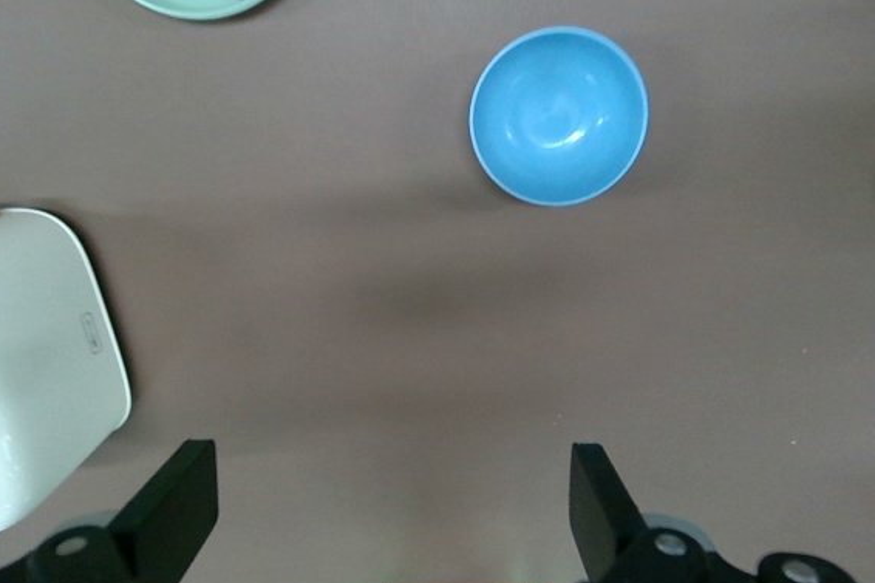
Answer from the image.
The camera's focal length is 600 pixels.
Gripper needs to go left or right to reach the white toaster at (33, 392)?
Left.
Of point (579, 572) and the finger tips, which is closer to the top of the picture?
The finger tips.
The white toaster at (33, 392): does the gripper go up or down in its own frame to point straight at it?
Down.
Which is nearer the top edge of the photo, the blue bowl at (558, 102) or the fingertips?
The blue bowl at (558, 102).
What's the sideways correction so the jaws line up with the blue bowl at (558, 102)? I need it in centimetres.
Right: 11.1 centimetres.
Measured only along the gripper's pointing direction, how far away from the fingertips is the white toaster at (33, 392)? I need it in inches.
10.9 inches.
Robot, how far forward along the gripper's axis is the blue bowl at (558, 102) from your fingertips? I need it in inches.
13.3 inches.
